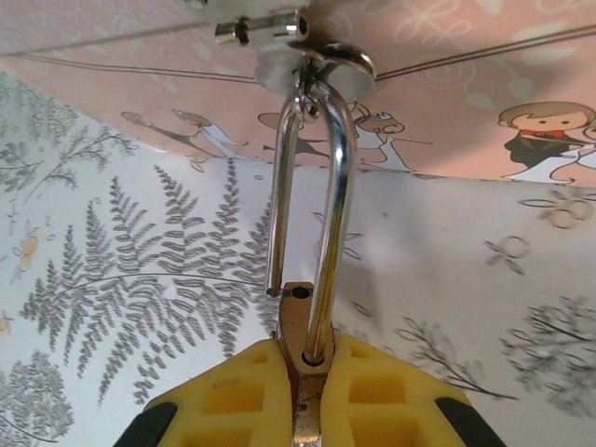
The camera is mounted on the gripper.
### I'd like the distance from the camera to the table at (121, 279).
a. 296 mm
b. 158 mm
b

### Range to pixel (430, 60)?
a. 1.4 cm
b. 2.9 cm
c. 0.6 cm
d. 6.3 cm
d

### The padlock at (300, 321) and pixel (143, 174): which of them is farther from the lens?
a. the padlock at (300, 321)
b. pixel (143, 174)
b

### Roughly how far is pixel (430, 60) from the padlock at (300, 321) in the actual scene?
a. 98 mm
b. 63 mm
b

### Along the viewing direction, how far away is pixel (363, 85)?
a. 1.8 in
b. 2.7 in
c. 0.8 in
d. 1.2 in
b

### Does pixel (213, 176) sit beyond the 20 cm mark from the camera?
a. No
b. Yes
a

